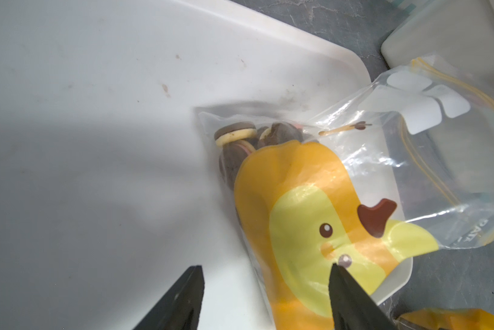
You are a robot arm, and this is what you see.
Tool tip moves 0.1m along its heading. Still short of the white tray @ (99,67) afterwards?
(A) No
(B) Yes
A
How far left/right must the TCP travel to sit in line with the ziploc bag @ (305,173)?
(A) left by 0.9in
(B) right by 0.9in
B
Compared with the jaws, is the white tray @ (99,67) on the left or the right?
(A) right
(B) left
B
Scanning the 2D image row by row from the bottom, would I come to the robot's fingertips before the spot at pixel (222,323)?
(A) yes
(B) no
B
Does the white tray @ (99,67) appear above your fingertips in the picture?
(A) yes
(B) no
A
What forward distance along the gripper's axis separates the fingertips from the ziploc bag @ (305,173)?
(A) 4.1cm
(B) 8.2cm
A
